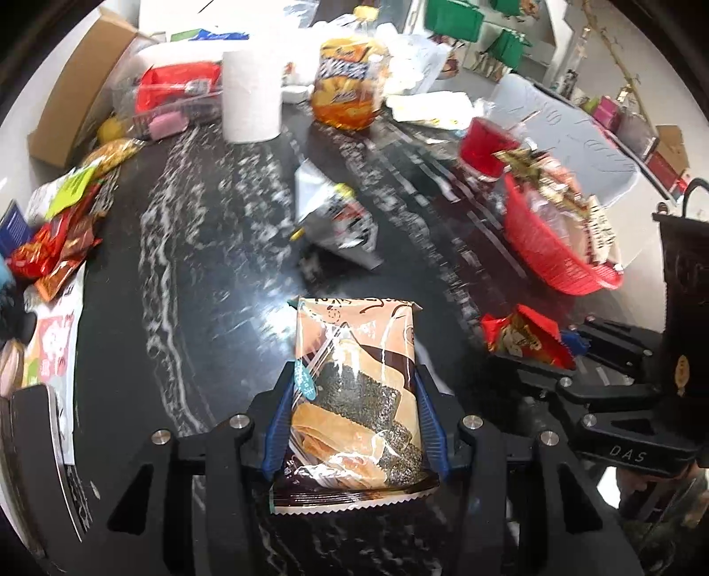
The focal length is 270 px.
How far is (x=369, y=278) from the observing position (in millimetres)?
191

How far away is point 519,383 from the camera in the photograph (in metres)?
0.114

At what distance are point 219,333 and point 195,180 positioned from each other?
180mm

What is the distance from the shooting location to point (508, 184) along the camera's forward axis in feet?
0.726

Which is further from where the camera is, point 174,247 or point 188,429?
point 174,247

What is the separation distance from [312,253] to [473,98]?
83.44 inches

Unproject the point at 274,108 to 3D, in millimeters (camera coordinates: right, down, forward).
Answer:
(-96, -234, 264)

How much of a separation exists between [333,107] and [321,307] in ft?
1.108

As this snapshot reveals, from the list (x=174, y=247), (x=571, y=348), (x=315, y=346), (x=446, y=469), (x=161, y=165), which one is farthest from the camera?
(x=161, y=165)

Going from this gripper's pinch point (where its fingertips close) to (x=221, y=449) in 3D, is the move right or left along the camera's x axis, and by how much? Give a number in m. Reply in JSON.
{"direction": "left", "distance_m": 0.037}

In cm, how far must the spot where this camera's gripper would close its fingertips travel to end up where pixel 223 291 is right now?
9.9

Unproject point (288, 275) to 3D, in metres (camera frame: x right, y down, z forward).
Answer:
(-0.044, -0.016, 0.180)

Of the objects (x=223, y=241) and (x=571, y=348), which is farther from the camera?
(x=223, y=241)

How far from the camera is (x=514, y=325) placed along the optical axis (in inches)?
4.81

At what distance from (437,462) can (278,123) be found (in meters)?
0.372

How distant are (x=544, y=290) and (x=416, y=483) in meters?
0.234

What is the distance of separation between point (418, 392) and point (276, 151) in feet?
0.965

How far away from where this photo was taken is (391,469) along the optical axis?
0.287 feet

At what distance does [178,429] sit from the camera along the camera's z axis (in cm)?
11.2

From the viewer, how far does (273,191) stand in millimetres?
229

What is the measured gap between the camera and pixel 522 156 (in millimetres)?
206

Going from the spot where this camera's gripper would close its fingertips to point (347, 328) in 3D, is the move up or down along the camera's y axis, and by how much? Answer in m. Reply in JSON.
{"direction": "up", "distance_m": 0.023}

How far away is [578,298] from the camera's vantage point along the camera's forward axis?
23.5cm

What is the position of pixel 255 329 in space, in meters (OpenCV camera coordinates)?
(-0.058, 0.017, 0.154)

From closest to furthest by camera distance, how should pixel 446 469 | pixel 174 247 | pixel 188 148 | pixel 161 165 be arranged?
pixel 446 469 → pixel 174 247 → pixel 161 165 → pixel 188 148

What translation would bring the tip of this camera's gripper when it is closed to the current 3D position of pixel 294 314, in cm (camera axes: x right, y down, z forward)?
(-3.6, -2.6, 3.4)

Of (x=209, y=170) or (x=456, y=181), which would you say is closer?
(x=209, y=170)
